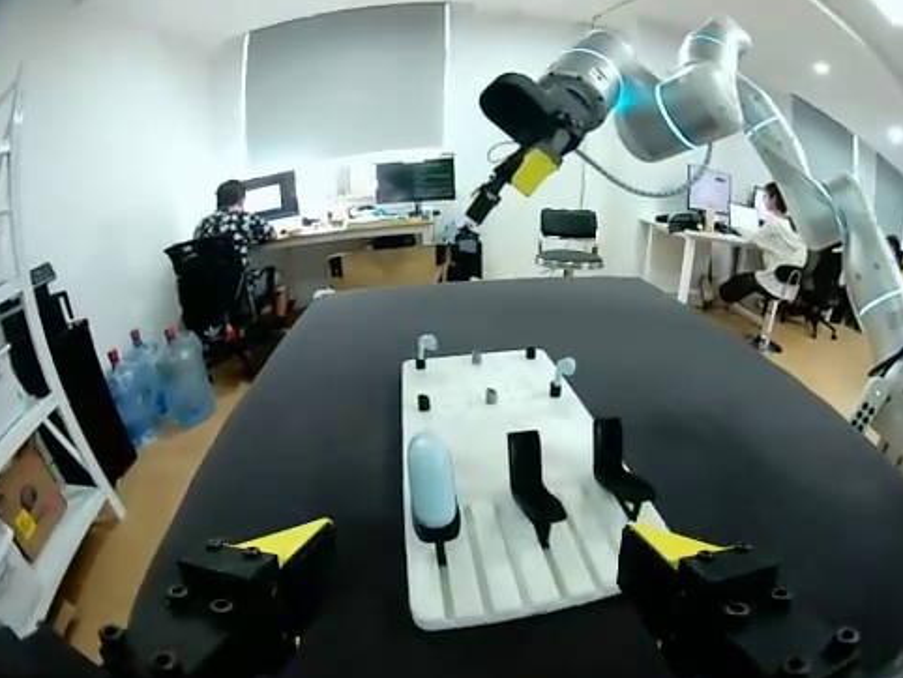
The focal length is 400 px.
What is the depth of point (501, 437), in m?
0.307
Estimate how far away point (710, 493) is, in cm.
24.5
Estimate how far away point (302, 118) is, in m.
2.200
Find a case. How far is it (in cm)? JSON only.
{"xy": [433, 480], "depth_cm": 19.7}
